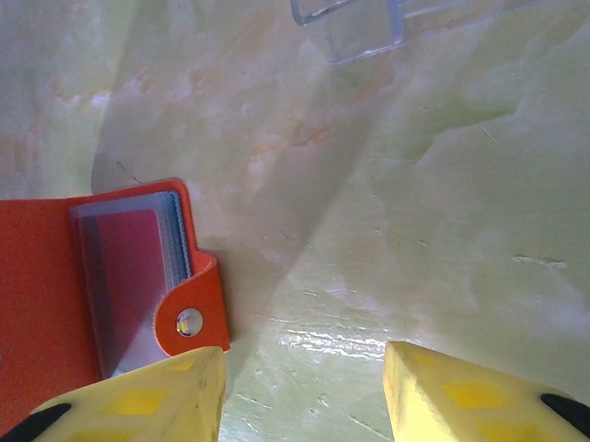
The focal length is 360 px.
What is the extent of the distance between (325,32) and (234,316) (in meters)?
0.106

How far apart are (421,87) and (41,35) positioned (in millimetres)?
191

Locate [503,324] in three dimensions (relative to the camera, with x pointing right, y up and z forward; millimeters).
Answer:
(56, -28, 96)

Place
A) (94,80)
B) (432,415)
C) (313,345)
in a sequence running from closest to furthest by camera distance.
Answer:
1. (432,415)
2. (313,345)
3. (94,80)

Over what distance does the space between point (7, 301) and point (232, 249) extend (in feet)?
0.282

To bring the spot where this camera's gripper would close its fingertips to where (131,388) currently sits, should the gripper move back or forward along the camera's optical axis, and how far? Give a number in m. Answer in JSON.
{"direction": "back", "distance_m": 0.022}

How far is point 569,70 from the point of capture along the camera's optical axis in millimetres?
82

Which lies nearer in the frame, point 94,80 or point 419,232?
point 419,232

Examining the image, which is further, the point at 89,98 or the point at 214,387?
the point at 89,98

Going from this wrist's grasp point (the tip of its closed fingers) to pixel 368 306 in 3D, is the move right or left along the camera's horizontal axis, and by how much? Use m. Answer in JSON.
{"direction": "right", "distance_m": 0.021}

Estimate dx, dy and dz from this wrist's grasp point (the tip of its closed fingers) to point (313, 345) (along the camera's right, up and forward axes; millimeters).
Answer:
(4, -7, 33)

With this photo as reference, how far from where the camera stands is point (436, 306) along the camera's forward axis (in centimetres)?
10.4

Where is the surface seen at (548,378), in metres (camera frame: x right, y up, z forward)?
(0.065, -0.041, 0.092)

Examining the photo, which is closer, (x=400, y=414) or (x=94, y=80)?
(x=400, y=414)

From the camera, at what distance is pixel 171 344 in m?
0.120

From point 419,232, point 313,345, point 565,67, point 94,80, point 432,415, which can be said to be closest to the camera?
point 432,415

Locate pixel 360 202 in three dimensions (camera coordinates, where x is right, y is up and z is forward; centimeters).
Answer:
(1.9, 0.6, 11.1)

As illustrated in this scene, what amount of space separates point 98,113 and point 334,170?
122mm

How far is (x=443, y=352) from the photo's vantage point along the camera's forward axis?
0.343 feet

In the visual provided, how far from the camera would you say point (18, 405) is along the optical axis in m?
0.132

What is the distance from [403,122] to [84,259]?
15.7cm

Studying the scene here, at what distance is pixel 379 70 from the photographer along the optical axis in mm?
102

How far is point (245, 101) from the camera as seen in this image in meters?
0.126

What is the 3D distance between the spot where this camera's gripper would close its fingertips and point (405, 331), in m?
0.035

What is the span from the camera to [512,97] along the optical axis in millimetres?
88

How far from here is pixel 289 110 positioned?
118 millimetres

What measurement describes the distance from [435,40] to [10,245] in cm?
16.3
